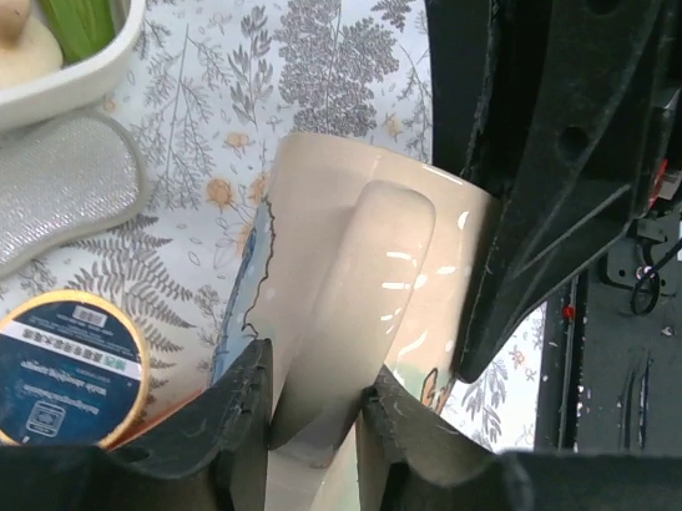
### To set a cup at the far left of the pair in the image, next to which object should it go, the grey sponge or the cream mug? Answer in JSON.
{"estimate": "the grey sponge"}

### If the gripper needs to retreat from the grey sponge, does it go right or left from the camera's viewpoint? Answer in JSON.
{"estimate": "right"}

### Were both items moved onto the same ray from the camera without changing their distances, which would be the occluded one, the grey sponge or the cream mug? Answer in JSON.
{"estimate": "the grey sponge"}

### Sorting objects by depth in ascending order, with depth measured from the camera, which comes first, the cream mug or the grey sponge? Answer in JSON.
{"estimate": "the cream mug"}

